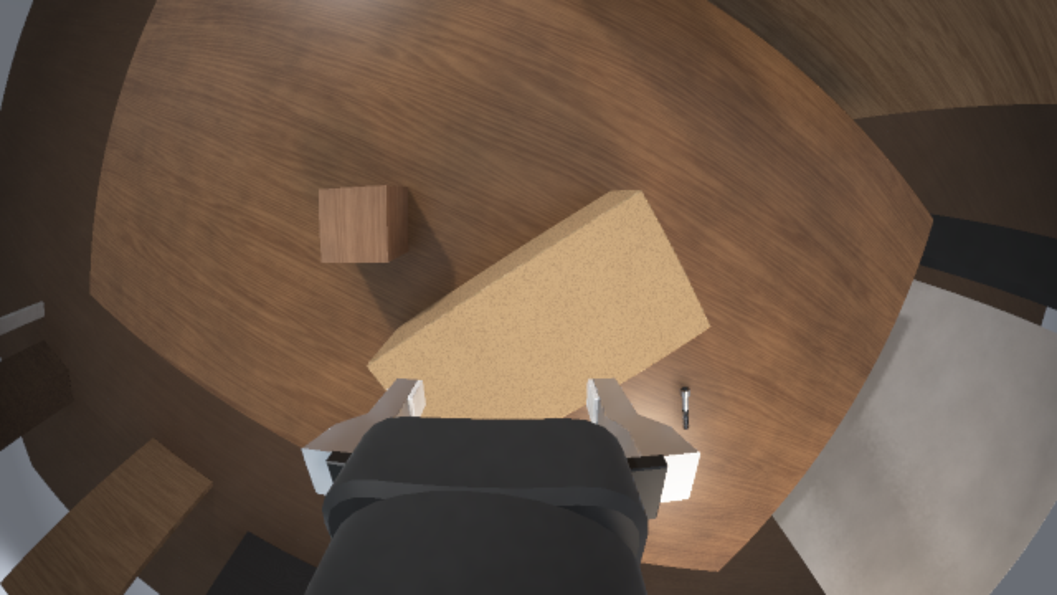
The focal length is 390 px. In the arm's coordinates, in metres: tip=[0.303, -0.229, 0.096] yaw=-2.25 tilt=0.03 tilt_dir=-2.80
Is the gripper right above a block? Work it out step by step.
Block: pixel (364, 223)
Where the gripper would land: (508, 332)
Offset right in the picture ≈ -0.091 m
Offset up in the picture ≈ 0.064 m
Picture right, in the arm's axes = (cos(yaw), sin(yaw)) = (cos(-2.25), sin(-2.25)) = (-0.628, -0.778)
Picture up, in the arm's axes = (-sin(yaw), cos(yaw)) = (0.778, -0.628)
Move = offset right × picture right + offset up × picture up = -0.091 × (-0.628, -0.778) + 0.064 × (0.778, -0.628) = (0.107, 0.031) m
Target = tip + move = (0.303, -0.229) + (0.107, 0.031) = (0.410, -0.198) m
Length of the move = √(0.107² + 0.031²) = 0.111 m
Lined up (within 0.02 m)? 0.111 ≥ 0.02, so no
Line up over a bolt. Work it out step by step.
Bolt: pixel (686, 405)
Where the gripper would land: (508, 332)
Offset right in the picture ≈ 0.150 m
Offset up in the picture ≈ -0.098 m
Picture right, in the arm's axes = (cos(yaw), sin(yaw)) = (cos(-2.25), sin(-2.25)) = (-0.628, -0.778)
Picture up, in the arm's axes = (-sin(yaw), cos(yaw)) = (0.778, -0.628)
Move = offset right × picture right + offset up × picture up = 0.150 × (-0.628, -0.778) + (-0.098) × (0.778, -0.628) = (-0.170, -0.055) m
Target = tip + move = (0.303, -0.229) + (-0.170, -0.055) = (0.133, -0.284) m
Length of the move = √((-0.170)² + (-0.055)²) = 0.179 m
Lined up already (within 0.02 m)? 0.179 ≥ 0.02, so no
